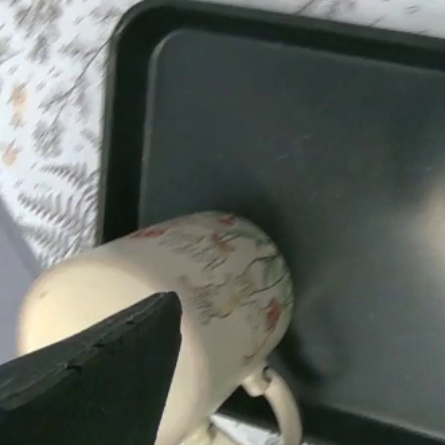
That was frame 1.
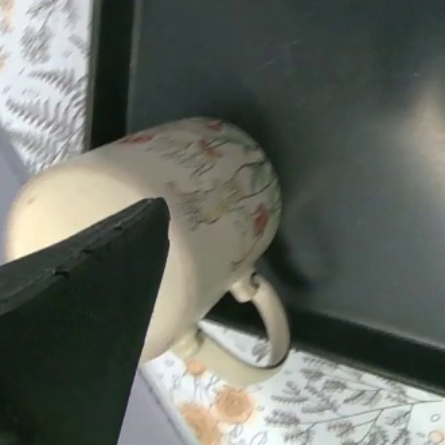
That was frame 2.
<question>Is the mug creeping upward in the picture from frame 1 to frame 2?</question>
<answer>Yes.</answer>
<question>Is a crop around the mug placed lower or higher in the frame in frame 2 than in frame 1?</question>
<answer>Higher.</answer>
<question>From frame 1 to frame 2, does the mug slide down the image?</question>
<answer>No.</answer>
